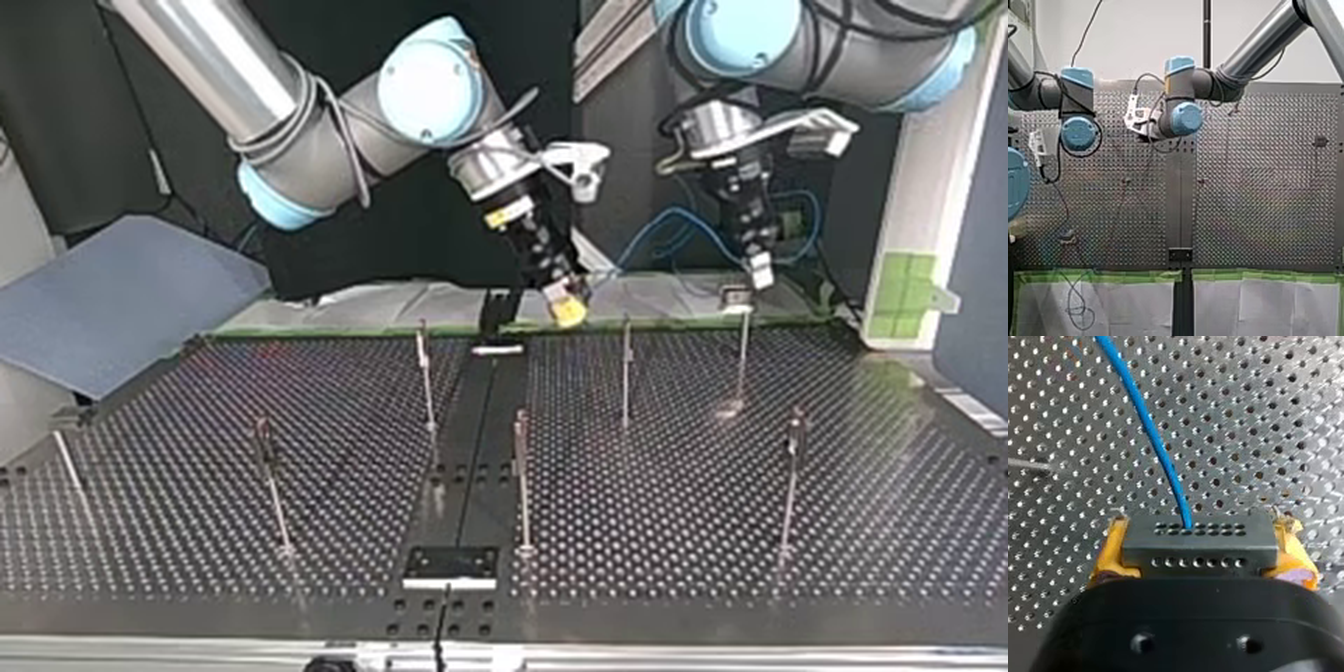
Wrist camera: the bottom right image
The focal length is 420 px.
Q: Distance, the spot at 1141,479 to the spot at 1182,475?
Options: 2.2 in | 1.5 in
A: 1.5 in
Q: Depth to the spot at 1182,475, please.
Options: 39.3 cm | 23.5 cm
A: 39.3 cm
